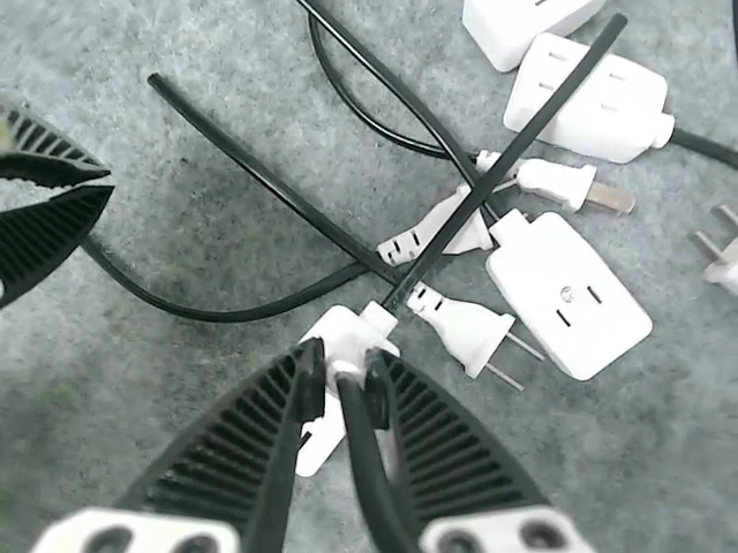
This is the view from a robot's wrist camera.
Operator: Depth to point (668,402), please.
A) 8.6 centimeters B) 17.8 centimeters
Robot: B
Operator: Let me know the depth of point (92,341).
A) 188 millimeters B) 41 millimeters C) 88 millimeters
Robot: A
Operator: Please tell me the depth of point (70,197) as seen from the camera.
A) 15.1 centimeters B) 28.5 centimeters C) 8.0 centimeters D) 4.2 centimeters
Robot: A
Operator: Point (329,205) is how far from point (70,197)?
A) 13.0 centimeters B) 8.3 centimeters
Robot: B
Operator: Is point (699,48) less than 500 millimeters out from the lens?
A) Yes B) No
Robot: A
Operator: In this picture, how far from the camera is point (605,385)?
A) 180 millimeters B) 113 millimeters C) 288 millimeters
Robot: A
